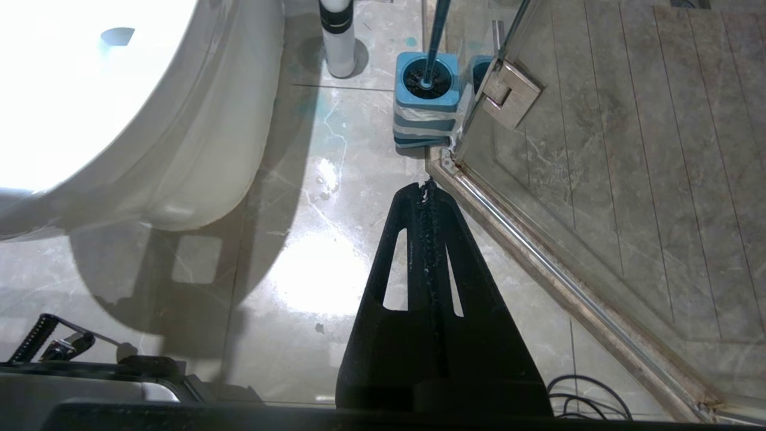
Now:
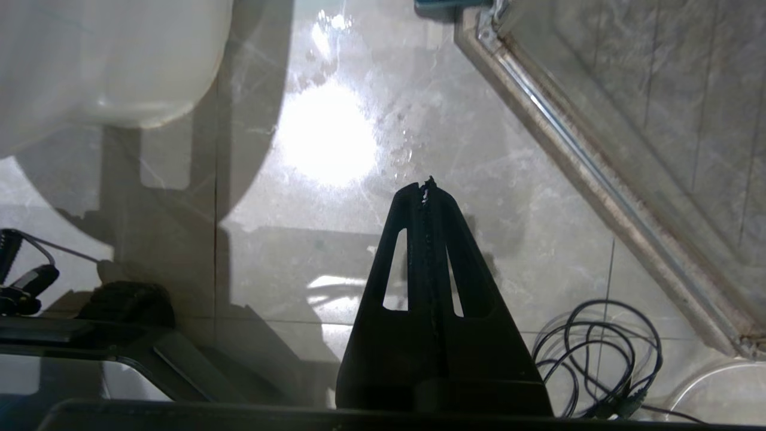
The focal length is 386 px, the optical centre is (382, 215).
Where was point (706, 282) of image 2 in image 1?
[653, 352]
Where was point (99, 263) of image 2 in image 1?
[120, 346]
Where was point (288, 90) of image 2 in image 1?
[301, 203]
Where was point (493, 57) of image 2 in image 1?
[453, 177]
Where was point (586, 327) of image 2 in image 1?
[562, 401]
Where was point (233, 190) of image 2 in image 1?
[250, 280]
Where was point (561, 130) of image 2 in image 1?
[510, 228]
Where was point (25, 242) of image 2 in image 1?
[60, 324]
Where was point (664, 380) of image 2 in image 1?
out of view
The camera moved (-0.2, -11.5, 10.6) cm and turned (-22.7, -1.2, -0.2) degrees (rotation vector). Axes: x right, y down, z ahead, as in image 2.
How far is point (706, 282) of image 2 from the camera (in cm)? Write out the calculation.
In image 1: (653, 352)
Lens distortion: small
Without the rotation = (653, 352) rotated by (22.7, 1.2, 0.2) degrees = (649, 195)
Parallax in y = 195 - 282 = -87 px
Pixels from centre = 195 - 215 = -20 px
Depth = (focal length * move down - pixels from centre * move ahead) / parallax = (386 * (-11.5) - (-20) * 10.6) / (-87) = (-4439 - (-212)) / (-87) = -4227 / (-87) = 48.6 cm
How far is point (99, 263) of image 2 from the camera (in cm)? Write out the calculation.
In image 1: (120, 346)
Lens distortion: small
Without the rotation = (120, 346) rotated by (22.7, 1.2, 0.2) degrees = (144, 187)
Parallax in y = 187 - 263 = -76 px
Pixels from centre = 187 - 215 = -28 px
Depth = (focal length * move down - pixels from centre * move ahead) / parallax = (386 * (-11.5) - (-28) * 10.6) / (-76) = (-4439 - (-296.8)) / (-76) = -4142.2 / (-76) = 54.5 cm
